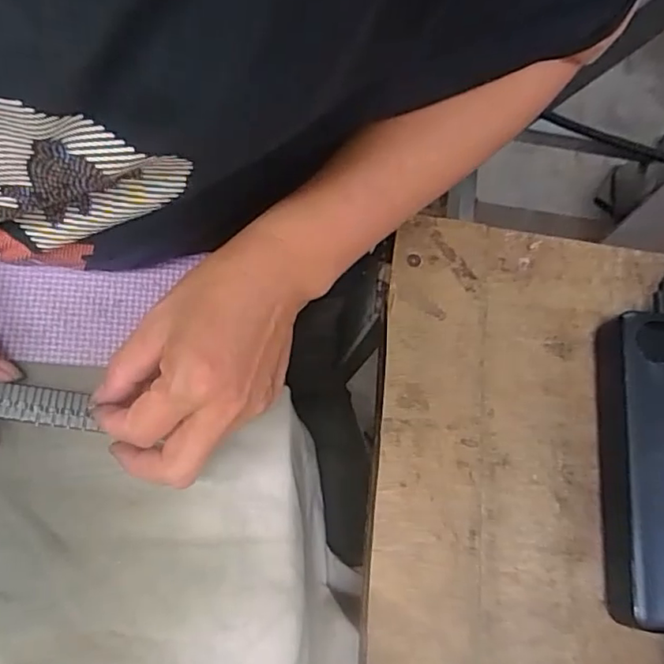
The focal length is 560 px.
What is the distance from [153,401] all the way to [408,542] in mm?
141

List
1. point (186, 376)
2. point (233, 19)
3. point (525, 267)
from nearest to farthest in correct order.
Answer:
point (233, 19) < point (186, 376) < point (525, 267)

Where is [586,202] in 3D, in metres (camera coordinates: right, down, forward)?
(0.536, -0.263, 1.336)

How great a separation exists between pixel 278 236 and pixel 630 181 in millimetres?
1300

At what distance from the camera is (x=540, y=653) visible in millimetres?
266

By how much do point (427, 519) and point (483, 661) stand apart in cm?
7.1

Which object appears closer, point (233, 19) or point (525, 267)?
point (233, 19)

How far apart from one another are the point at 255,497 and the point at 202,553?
40mm

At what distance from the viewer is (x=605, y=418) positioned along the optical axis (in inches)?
11.96

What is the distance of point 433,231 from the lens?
33.3 centimetres

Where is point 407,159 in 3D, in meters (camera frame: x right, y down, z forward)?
(0.033, -0.079, 0.287)

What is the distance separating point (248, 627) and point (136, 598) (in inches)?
2.32

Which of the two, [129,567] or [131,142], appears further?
[129,567]

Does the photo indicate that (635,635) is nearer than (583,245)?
Yes

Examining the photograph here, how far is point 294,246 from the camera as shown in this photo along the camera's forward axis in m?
0.271

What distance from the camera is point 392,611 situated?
0.258 meters

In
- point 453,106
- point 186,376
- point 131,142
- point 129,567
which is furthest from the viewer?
point 453,106

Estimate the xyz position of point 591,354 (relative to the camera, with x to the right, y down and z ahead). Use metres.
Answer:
(0.138, 0.016, 0.324)

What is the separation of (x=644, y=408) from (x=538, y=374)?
51 millimetres

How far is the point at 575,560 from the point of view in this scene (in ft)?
0.927

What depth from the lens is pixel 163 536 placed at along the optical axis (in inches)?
10.69

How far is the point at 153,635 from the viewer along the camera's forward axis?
256 mm

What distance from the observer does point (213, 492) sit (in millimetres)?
285
